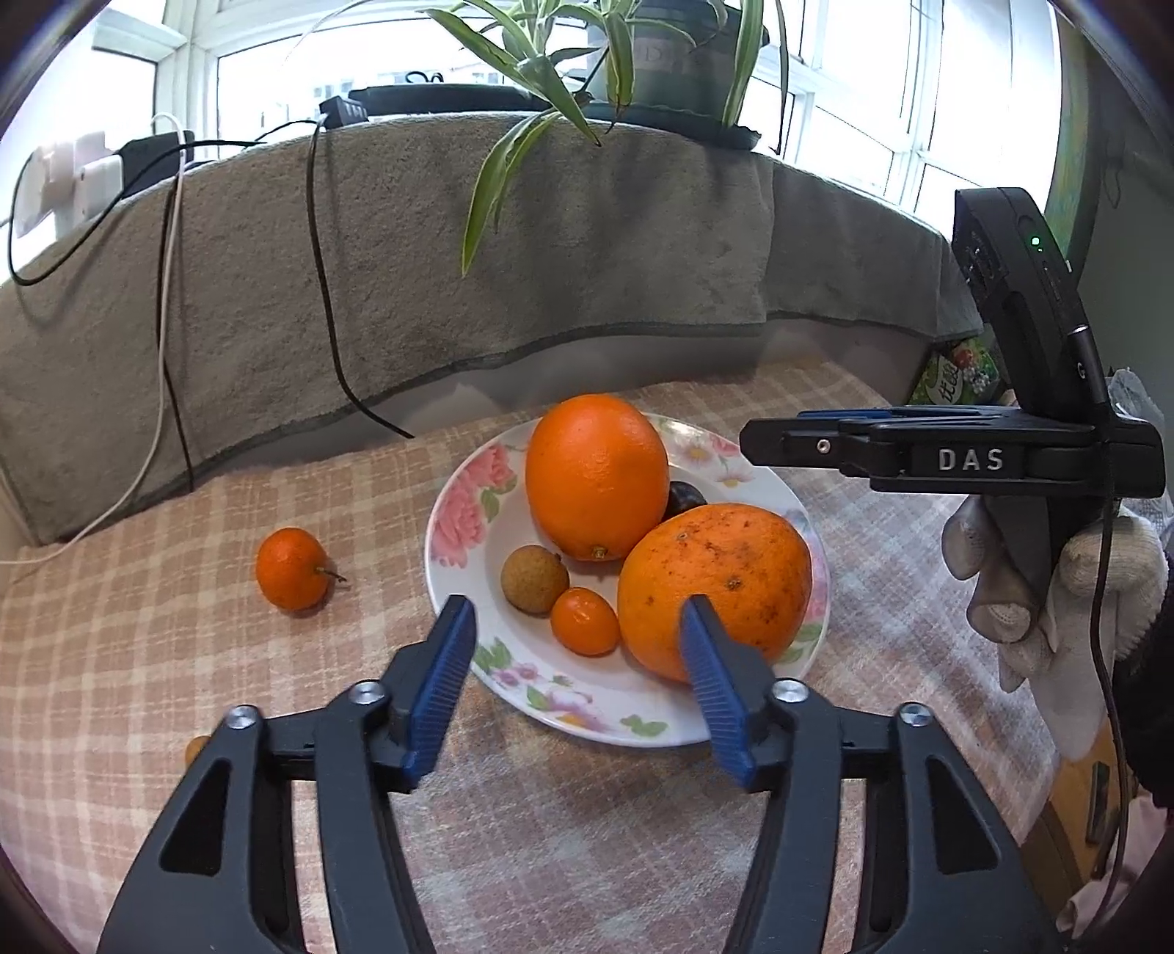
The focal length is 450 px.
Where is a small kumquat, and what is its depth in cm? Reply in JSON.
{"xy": [585, 622], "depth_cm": 16.8}
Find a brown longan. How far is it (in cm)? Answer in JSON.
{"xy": [534, 578], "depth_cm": 17.4}
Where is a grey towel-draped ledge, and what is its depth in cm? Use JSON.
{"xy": [441, 257], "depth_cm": 22.9}
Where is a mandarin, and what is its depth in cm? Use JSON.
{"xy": [292, 567], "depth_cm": 16.4}
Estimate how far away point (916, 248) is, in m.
0.378
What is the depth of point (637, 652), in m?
0.151
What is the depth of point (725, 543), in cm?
14.1
